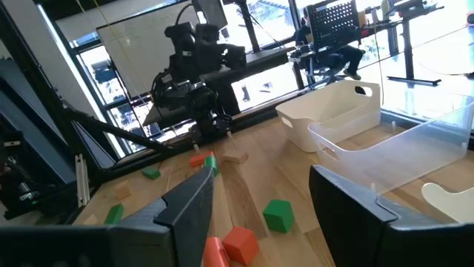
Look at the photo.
Lining my fingers up with the green cube takes a sideways move of forty millimetres right.
From the lens, the green cube is about three hundred fifteen millimetres away.
Viewed through the wrist-mounted camera, the green cube is displaced vertically from the gripper's boresight by one hundred fifty-six millimetres down.
